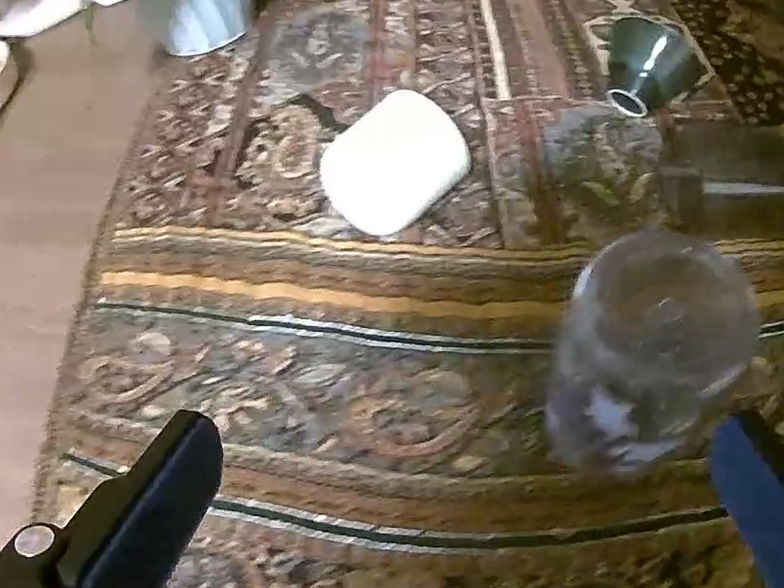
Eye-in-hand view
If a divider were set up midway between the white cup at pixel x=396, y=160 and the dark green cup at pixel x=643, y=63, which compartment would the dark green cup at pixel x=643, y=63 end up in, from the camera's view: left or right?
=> right
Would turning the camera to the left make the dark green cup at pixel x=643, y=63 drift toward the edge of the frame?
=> yes
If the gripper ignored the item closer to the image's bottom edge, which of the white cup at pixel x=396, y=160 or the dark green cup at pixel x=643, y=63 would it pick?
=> the dark green cup
